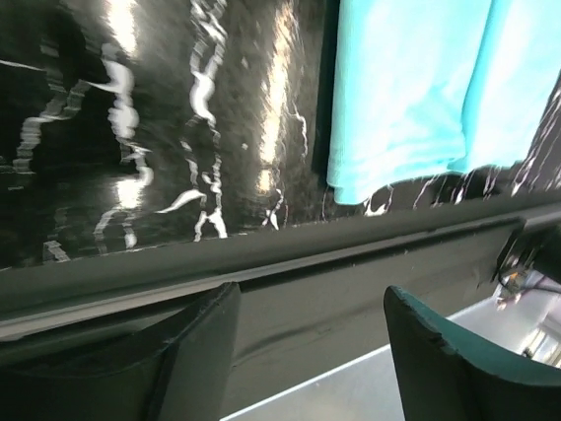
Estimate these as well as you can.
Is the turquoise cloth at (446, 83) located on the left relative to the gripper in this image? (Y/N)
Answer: N
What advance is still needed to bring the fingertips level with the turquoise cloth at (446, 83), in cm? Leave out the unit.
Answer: 15.3
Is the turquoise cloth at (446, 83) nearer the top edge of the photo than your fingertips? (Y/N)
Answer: Y
